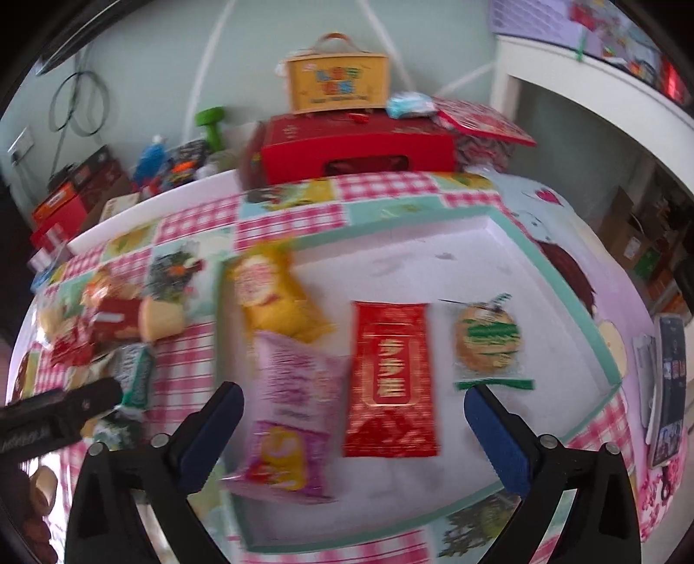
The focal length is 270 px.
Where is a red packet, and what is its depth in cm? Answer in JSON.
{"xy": [390, 377], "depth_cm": 17.1}
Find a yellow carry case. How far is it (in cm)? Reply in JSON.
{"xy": [338, 82], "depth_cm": 39.7}
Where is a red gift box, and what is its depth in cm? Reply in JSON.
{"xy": [356, 147], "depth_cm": 38.2}
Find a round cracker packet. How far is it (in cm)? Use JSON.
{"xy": [487, 339], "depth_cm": 17.1}
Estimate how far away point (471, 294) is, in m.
0.22
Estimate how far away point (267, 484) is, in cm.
11.5
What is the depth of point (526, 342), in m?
0.19
